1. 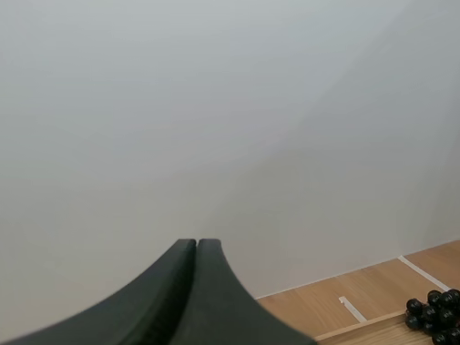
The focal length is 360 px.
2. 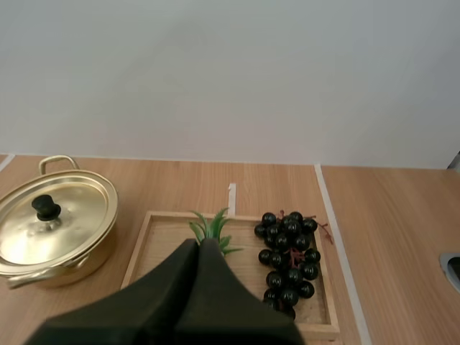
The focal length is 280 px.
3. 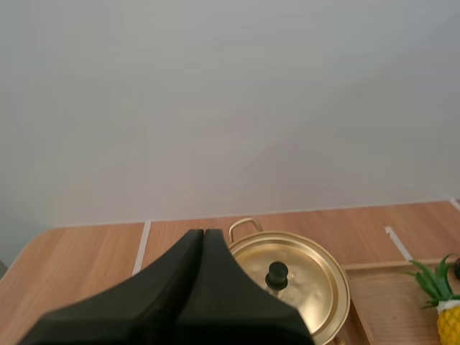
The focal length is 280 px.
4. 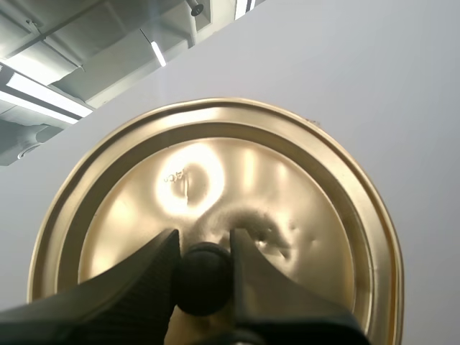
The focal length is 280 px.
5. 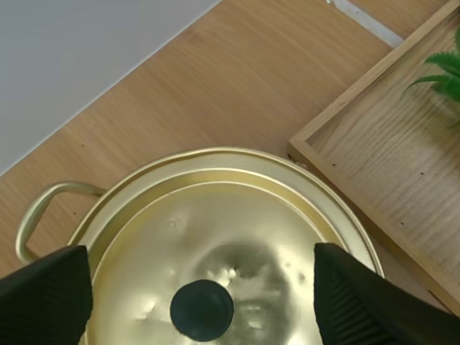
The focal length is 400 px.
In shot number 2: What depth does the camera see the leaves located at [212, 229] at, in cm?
The depth is 35.8 cm.
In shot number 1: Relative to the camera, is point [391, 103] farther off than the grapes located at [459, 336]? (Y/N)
Y
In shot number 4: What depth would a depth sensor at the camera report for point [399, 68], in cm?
It's 26.0 cm away.
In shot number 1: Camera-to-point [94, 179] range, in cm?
51.0 cm, roughly.
